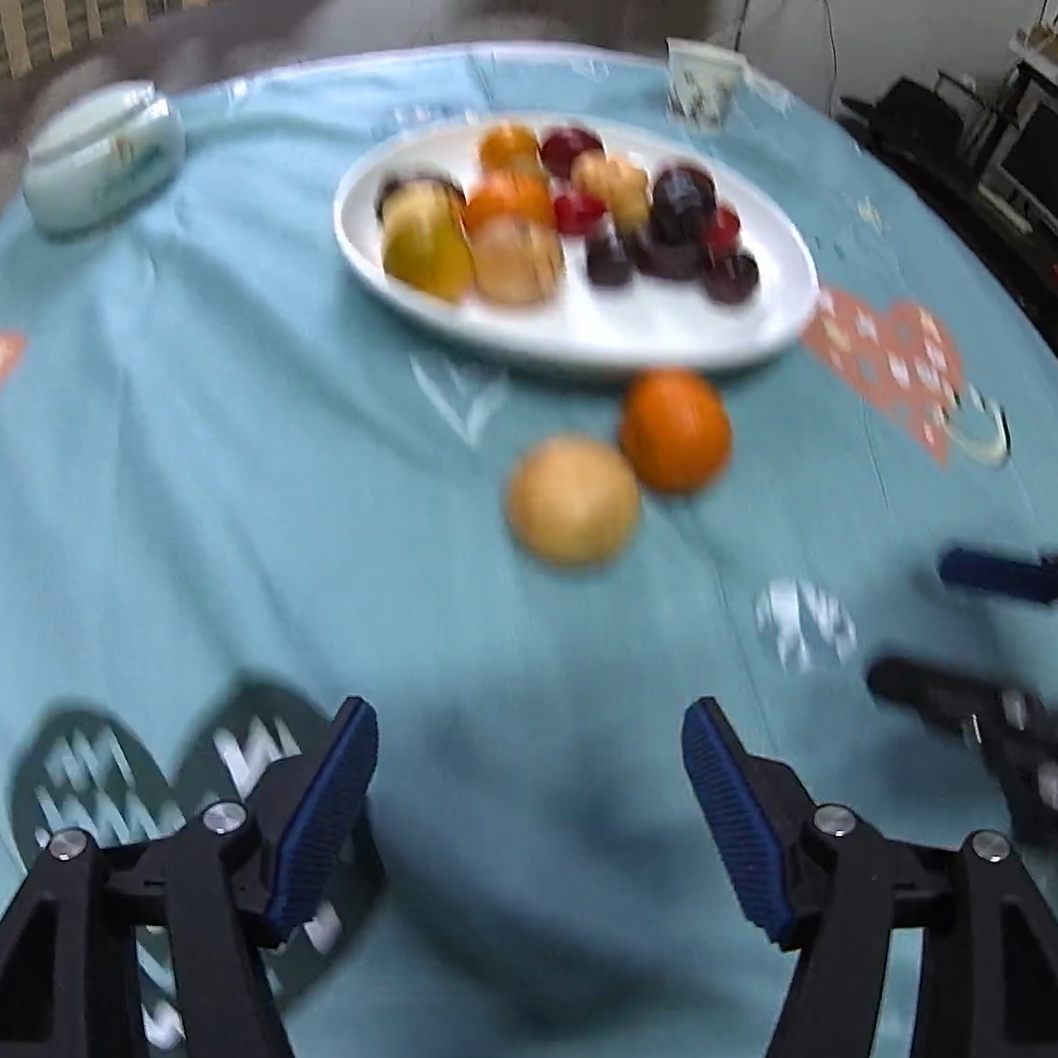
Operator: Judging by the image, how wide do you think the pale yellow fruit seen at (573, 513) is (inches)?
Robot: 1.8 inches
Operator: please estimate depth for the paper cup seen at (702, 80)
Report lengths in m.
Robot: 0.344 meters
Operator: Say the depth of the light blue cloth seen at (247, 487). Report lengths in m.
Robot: 0.197 meters
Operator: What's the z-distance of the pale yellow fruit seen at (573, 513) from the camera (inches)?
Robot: 7.1 inches
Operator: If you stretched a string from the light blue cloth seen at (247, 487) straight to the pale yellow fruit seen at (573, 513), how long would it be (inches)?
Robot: 4.8 inches
